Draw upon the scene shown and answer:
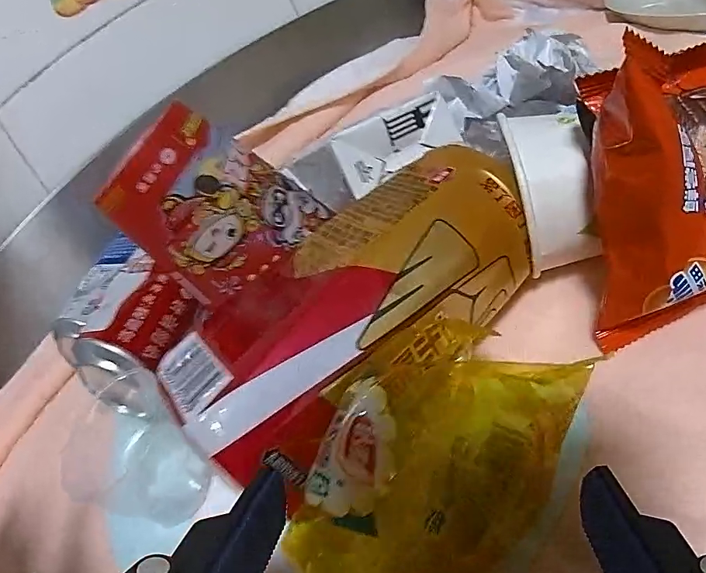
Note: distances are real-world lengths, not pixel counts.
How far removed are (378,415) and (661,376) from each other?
0.099 m

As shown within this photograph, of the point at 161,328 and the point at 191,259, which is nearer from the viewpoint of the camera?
the point at 191,259

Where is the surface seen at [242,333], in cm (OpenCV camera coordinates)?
(-3.5, 1.4, 14.5)

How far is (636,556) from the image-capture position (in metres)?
0.063

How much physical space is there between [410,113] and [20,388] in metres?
0.387

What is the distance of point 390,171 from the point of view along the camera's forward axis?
0.225 m

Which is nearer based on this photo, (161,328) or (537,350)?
(537,350)

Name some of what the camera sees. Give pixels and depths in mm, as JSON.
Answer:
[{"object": "orange snack wrapper", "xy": [677, 170], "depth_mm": 104}, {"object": "yellow-and-red tube", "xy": [392, 286], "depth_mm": 143}, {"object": "white plate", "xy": [677, 1], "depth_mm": 397}, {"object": "yellow wrapper", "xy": [430, 457], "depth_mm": 110}]

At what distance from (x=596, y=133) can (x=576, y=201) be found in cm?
3.2

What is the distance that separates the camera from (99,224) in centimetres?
41.4

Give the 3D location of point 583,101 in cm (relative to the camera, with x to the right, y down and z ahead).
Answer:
(7.1, -6.2, 13.4)

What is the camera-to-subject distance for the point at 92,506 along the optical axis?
221 mm

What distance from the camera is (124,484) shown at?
222 millimetres

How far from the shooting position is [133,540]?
19.0 centimetres

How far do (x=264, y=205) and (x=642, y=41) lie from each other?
0.150m

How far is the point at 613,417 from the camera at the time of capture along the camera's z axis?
0.439 ft

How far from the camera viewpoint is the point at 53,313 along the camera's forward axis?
39.9 cm

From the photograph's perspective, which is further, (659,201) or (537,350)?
(537,350)
